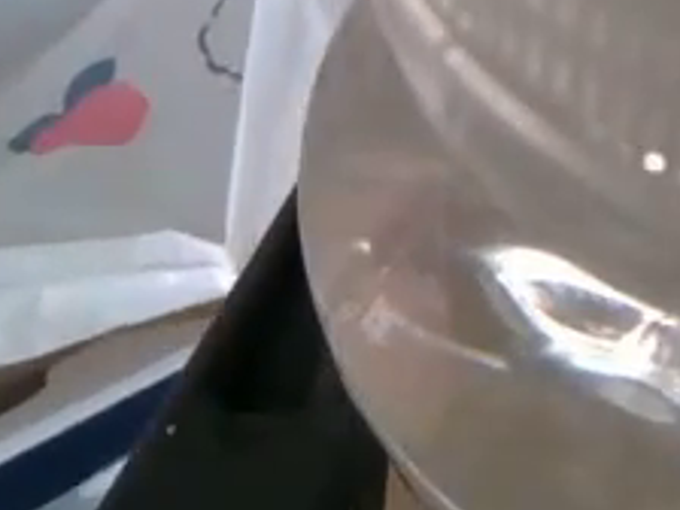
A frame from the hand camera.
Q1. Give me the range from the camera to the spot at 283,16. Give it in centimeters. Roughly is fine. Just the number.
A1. 21

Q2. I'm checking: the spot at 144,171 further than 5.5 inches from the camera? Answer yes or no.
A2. yes

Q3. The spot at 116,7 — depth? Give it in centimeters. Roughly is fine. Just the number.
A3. 26

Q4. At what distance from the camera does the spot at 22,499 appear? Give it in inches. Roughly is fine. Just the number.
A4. 8

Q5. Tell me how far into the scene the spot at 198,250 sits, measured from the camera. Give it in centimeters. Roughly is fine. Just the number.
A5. 21

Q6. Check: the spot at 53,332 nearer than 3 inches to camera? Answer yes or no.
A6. no

